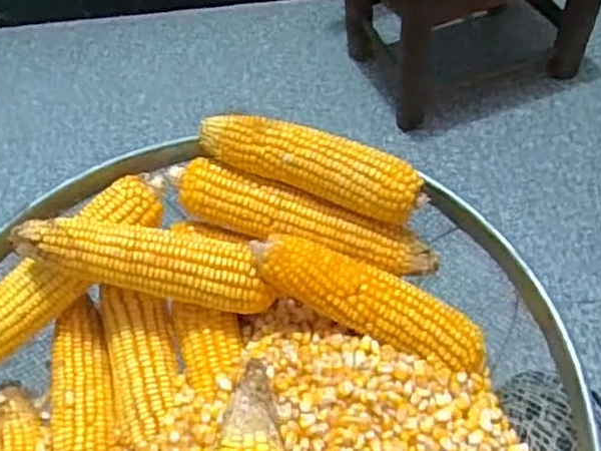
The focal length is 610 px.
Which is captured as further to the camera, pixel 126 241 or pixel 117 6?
pixel 117 6

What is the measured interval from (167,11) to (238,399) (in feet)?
3.915

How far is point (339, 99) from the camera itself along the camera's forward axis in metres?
1.157

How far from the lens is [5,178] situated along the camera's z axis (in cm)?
111.1

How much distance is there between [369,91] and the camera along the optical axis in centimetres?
116.5

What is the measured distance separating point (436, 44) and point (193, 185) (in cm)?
74.8

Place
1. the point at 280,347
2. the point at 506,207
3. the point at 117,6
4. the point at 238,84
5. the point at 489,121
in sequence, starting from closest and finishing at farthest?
the point at 280,347, the point at 506,207, the point at 489,121, the point at 238,84, the point at 117,6

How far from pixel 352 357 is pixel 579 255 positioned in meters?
0.612

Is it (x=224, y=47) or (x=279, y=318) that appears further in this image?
(x=224, y=47)

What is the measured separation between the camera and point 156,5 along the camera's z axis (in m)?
1.337

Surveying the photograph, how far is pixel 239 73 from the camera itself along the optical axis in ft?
4.012

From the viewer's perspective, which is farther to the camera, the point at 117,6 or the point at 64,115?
the point at 117,6

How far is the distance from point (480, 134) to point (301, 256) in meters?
0.719

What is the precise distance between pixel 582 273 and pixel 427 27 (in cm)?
44.3

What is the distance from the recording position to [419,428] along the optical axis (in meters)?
0.443

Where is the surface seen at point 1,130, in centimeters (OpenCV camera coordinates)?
(-58.2, -18.4, 117.3)

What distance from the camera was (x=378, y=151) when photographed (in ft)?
1.623

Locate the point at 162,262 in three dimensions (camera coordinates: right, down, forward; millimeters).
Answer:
(-108, 29, 473)

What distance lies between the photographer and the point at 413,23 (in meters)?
0.947

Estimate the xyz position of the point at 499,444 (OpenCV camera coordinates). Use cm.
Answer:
(14.2, 15.6, 43.6)

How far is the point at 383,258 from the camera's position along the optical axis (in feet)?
1.668

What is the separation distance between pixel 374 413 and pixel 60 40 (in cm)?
117.3

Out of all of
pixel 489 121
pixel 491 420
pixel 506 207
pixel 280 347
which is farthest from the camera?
pixel 489 121
